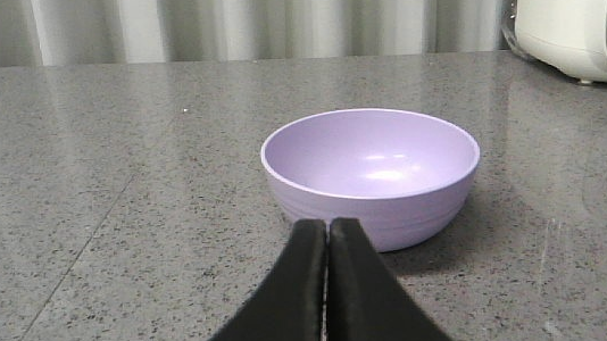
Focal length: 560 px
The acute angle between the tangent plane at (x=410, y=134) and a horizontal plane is 69°.
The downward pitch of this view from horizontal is 26°.
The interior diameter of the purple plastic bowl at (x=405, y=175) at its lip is 13 cm.
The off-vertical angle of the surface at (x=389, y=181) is 61°.
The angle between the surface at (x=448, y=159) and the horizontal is 69°.
